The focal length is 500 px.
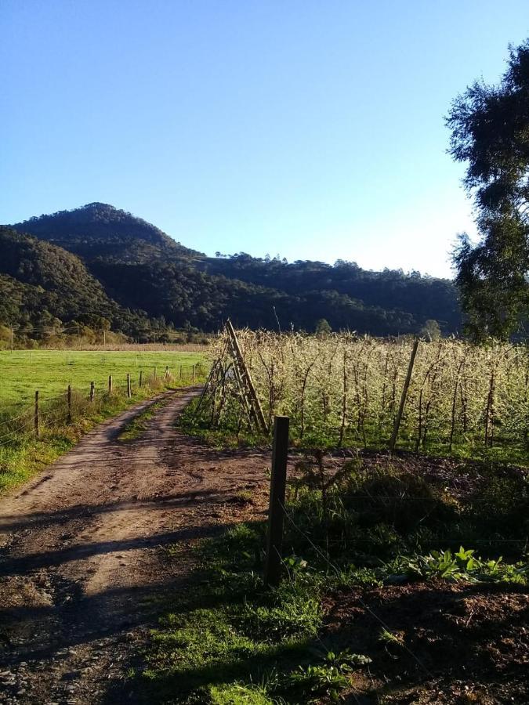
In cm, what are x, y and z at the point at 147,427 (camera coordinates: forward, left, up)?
(1573, 368, -236)

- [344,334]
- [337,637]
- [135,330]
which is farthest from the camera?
[135,330]

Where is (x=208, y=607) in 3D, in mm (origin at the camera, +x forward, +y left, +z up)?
(4410, 492, -2254)

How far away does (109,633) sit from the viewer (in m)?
4.07

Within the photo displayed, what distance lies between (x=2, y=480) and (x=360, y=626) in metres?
7.41

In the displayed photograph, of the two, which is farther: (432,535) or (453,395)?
(453,395)

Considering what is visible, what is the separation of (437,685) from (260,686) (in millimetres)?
1069

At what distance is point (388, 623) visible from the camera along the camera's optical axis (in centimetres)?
367

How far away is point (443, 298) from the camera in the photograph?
7600 centimetres

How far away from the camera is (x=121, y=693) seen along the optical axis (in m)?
3.25

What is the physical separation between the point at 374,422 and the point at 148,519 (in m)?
11.8

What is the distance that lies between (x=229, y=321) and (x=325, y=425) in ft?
15.2

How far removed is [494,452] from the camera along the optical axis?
13.1 metres

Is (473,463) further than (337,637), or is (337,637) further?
(473,463)

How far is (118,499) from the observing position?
8242mm

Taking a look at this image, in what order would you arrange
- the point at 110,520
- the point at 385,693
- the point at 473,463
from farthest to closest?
the point at 473,463, the point at 110,520, the point at 385,693

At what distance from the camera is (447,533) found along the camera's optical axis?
5.79 metres

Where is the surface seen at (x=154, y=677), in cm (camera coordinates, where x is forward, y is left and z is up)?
(335, 74, -219)

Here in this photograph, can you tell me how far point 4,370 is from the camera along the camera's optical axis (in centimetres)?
3300

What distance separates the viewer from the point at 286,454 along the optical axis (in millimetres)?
4555

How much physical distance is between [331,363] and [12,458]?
10.3m

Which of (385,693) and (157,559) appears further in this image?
(157,559)

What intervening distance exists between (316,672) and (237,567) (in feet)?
7.16
